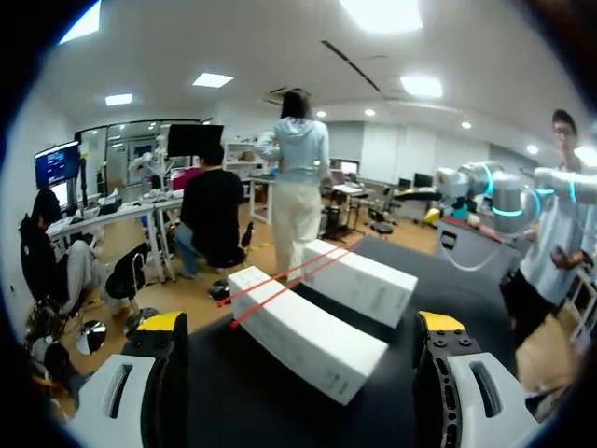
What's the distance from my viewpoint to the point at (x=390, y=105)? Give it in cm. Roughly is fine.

Close to 319cm.

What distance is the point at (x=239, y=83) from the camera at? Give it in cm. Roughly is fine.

That's 282cm.

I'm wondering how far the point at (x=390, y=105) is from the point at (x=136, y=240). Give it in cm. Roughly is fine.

approx 517cm

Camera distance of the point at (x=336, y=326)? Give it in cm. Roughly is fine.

25cm or so.

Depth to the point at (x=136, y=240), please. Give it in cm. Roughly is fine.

About 218cm from the camera.

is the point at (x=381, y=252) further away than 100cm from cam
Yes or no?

No.

